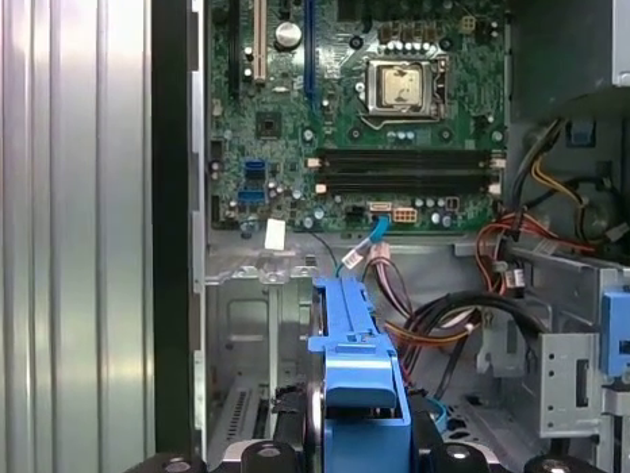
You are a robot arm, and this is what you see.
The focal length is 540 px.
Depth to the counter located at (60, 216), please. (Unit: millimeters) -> Roughly 459 millimeters.
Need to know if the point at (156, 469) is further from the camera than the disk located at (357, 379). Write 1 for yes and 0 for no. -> 0
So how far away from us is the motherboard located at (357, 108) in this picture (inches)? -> 17.4 inches or so.
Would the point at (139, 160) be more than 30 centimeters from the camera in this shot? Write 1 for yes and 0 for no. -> 1
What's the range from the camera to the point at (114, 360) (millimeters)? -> About 469 millimeters from the camera.
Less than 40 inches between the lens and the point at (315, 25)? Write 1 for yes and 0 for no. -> 1
